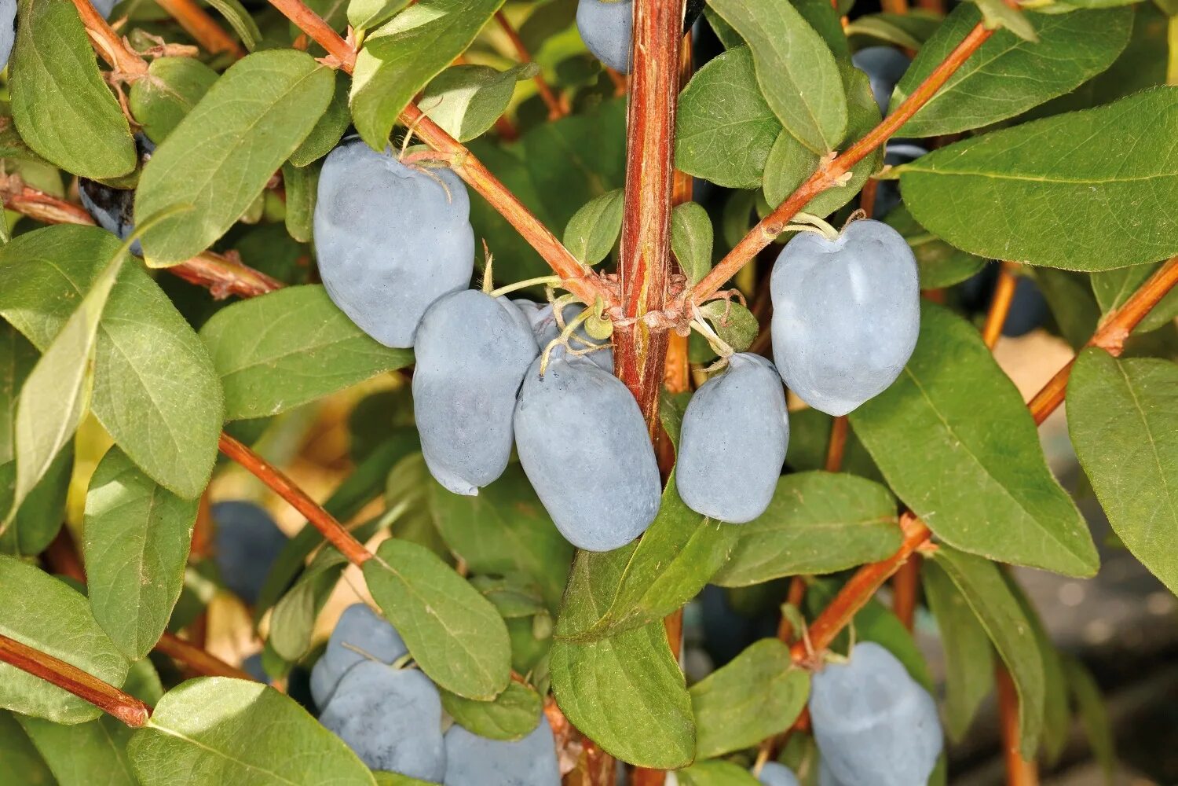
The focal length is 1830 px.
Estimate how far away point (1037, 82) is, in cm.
17.4
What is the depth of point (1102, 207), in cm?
16.4
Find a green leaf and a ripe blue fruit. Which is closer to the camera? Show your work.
Green leaf: pixel (971, 453), depth ≈ 18.5 cm
Ripe blue fruit: pixel (390, 240), depth ≈ 16.0 cm
Comparison: 16.0 < 18.5
Closer: ripe blue fruit
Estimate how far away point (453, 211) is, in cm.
16.2
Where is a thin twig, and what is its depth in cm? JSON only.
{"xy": [296, 500], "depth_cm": 19.0}
